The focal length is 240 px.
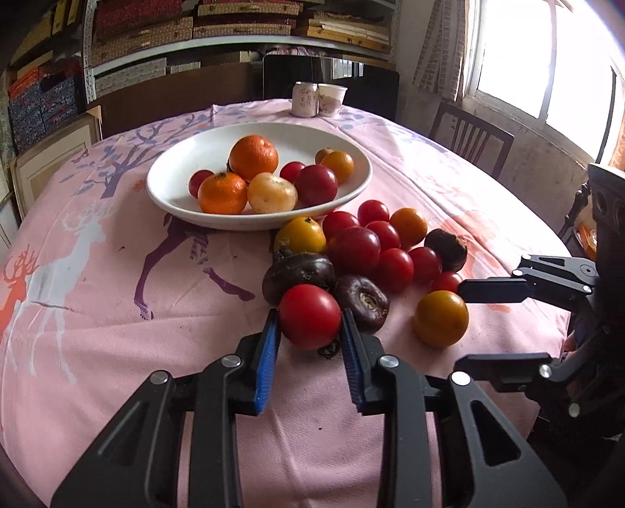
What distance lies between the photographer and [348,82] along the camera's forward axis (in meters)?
1.156

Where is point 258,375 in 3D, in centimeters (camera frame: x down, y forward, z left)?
(4.1, 7.4, 1.8)

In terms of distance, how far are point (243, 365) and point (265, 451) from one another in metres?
0.060

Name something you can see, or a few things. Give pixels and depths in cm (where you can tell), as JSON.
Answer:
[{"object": "red tomato", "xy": [309, 315], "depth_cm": 10.7}, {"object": "wooden chair", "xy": [473, 137], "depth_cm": 72.1}, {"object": "orange fruit", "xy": [440, 319], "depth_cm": 12.3}, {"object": "paper cup", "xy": [332, 100], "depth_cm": 50.3}, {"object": "can", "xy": [305, 100], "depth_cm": 49.0}, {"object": "white bowl", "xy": [188, 203]}]

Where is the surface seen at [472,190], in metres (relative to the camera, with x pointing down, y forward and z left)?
(-0.114, 0.327, -0.277)

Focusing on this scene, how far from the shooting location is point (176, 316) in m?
0.142

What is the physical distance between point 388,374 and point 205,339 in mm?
111

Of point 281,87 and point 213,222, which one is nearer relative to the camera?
point 213,222

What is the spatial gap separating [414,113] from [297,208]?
1.675 m

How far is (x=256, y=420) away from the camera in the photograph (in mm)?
102

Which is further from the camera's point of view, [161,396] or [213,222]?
[213,222]

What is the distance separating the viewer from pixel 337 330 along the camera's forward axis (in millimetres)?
113

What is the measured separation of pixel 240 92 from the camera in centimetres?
100.4

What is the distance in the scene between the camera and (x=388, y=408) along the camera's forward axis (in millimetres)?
63

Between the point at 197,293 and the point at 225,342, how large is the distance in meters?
0.046

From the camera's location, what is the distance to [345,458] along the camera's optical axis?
8.6 cm

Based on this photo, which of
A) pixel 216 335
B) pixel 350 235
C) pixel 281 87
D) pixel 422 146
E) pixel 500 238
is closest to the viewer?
pixel 216 335

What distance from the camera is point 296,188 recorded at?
0.686ft
